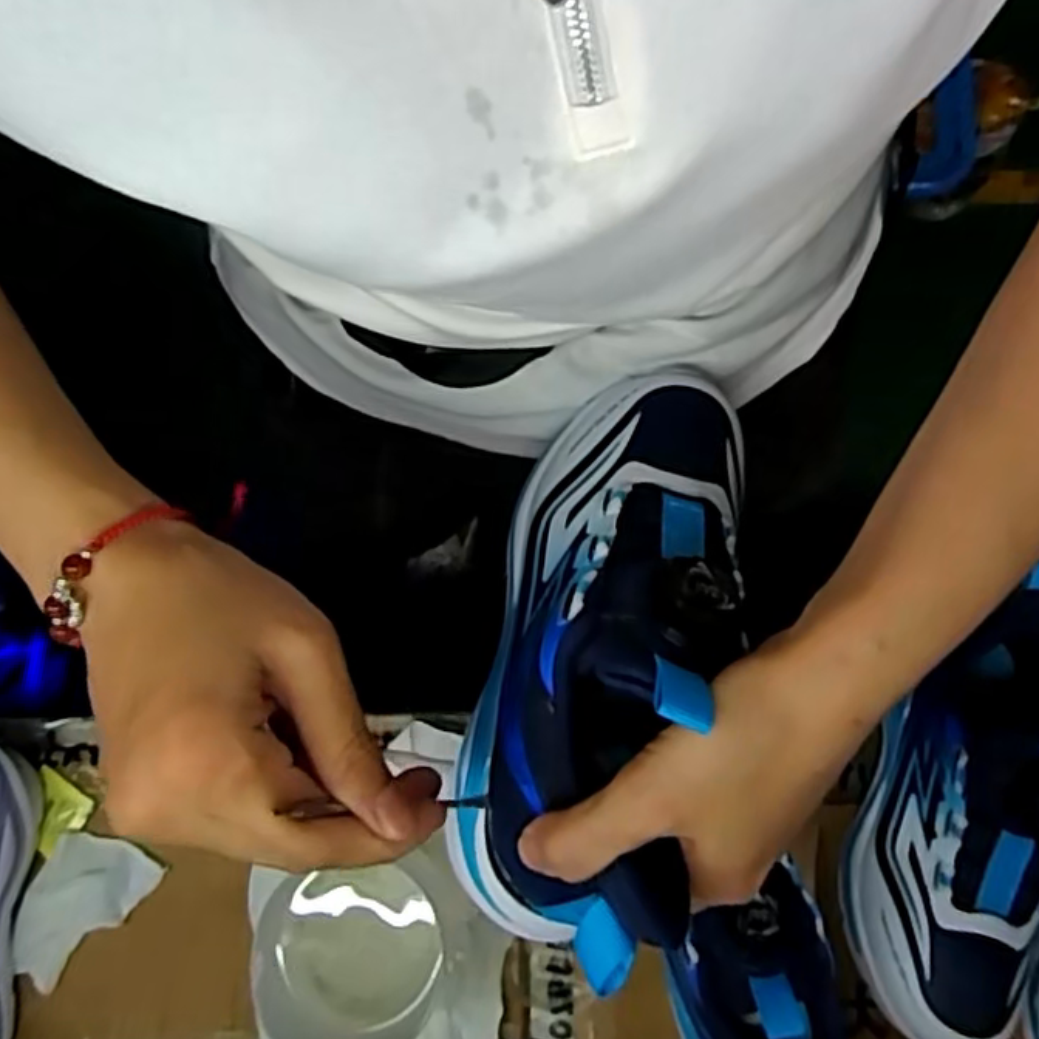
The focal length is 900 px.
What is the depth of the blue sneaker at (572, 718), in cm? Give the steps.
Edges: (713, 386), (590, 985)
Real span parallel to the image plane ≈ 21.7 cm
Span in the image = √((713 − 590)² + (985 − 386)²) = 611 px
Distance from the camera = focal length × real span / span in the image = 900 × 21.7 / 611 = 32.0 cm
